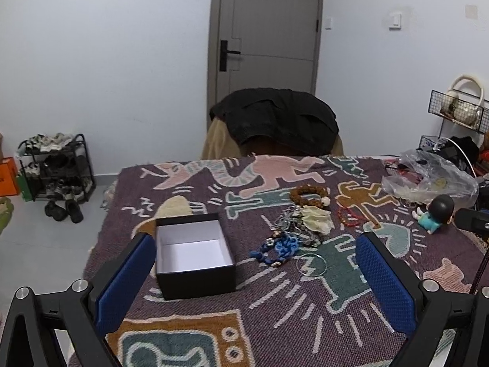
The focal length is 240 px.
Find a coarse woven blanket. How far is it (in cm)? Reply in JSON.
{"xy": [292, 336], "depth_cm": 24.5}
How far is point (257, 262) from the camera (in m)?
0.363
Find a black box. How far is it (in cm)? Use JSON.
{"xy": [194, 258], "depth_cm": 35.7}
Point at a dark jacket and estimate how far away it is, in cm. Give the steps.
Location: (292, 118)
Edge pixels: (210, 110), (337, 127)
Apparent size = sqrt((337 - 210)**2 + (127 - 110)**2) = 128 px
True size ~ 49.4 cm
Distance = focal length * true size / apparent size = 240 * 49.4 / 128 = 92.6 cm
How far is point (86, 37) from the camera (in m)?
1.274
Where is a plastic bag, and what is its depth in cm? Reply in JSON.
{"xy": [442, 178], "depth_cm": 49.5}
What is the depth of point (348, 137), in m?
1.572
